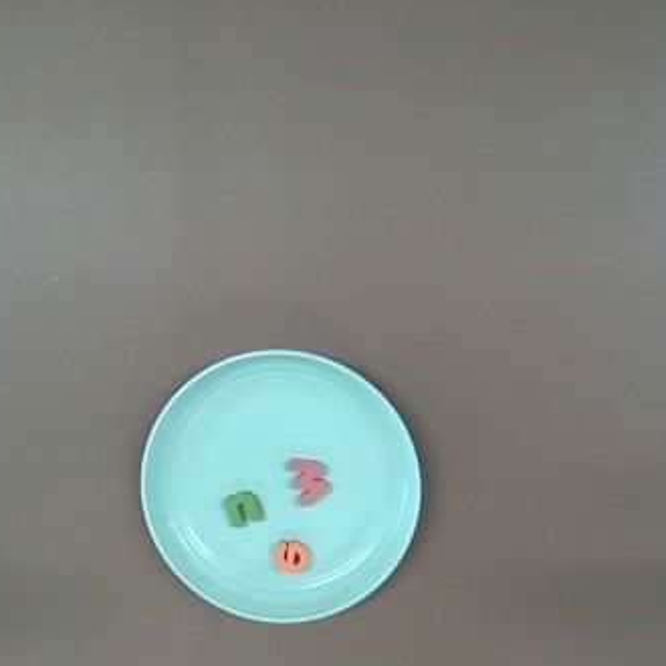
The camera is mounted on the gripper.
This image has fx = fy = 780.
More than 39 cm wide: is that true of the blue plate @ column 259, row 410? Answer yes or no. no
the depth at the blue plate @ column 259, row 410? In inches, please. about 22 in
